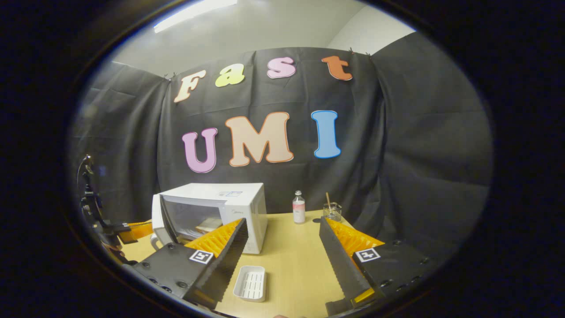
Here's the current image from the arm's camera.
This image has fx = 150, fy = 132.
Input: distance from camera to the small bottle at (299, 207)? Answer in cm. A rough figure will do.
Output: About 65 centimeters from the camera.
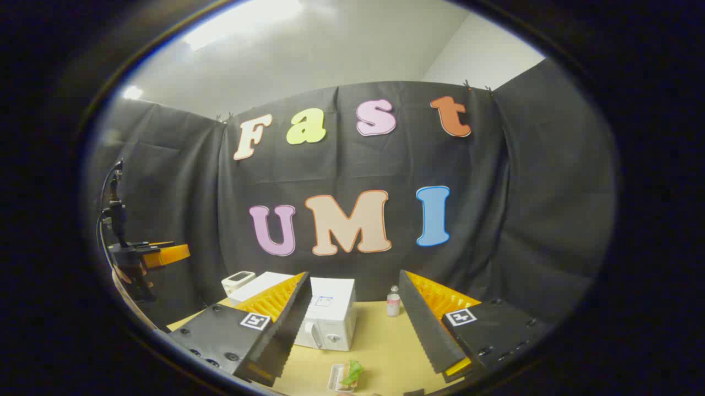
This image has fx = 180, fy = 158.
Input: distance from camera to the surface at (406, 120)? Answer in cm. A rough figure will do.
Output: About 73 centimeters from the camera.
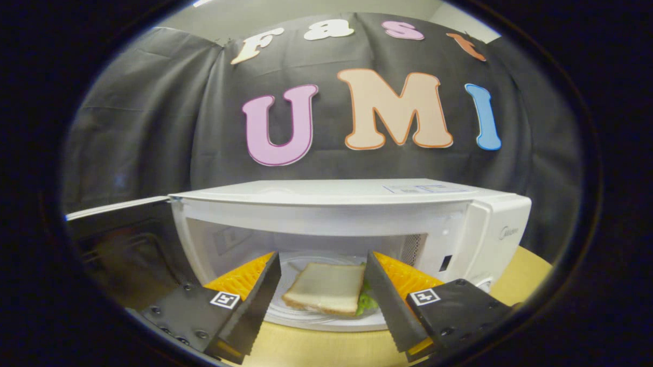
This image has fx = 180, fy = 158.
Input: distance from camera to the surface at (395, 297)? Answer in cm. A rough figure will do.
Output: About 7 centimeters from the camera.
